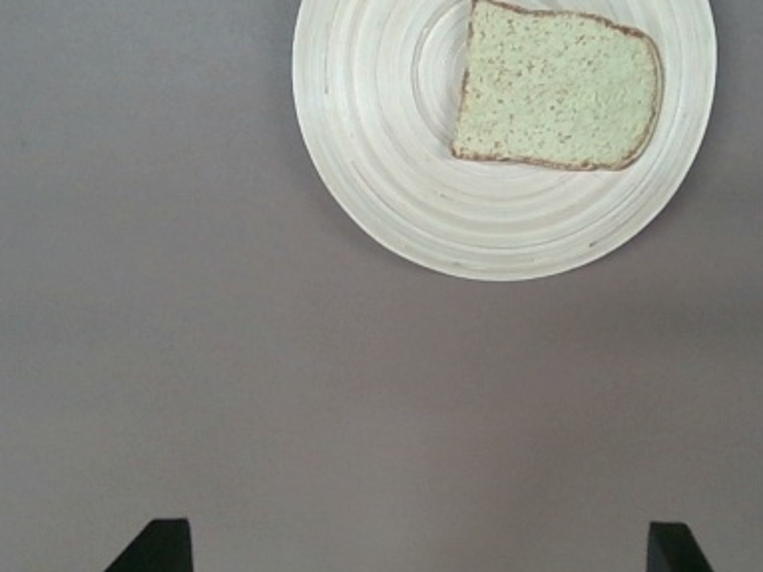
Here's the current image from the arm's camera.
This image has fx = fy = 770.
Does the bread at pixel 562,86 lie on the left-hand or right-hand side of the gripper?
right
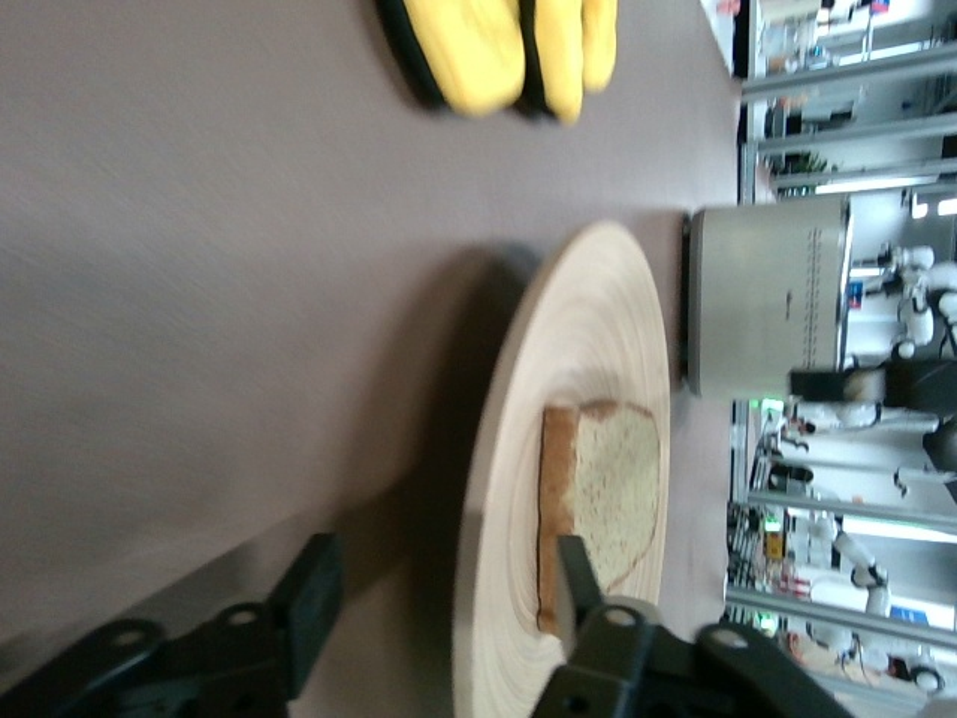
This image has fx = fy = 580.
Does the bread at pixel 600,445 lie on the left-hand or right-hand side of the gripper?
right
